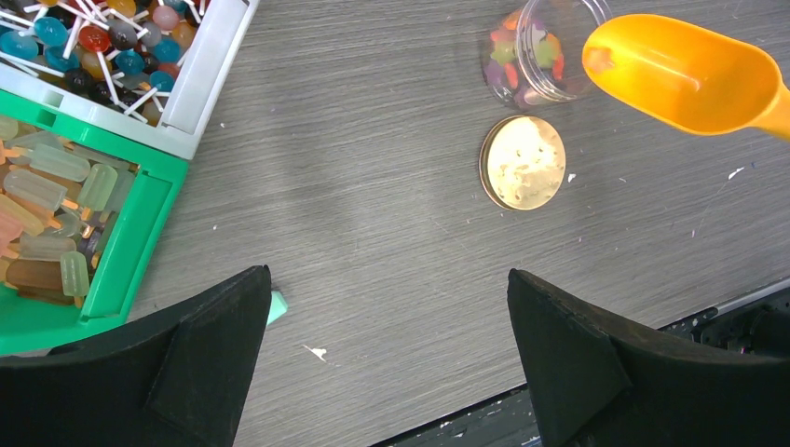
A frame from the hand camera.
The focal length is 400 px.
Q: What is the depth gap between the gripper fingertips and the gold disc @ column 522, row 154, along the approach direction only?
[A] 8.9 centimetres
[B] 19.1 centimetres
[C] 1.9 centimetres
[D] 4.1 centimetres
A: B
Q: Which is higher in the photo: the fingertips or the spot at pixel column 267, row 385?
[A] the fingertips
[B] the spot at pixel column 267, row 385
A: A
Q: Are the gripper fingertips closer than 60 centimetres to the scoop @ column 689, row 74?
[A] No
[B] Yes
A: B
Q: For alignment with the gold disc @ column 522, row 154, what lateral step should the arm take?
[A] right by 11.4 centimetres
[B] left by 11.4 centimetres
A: A
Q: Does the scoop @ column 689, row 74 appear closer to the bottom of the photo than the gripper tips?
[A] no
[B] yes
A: A
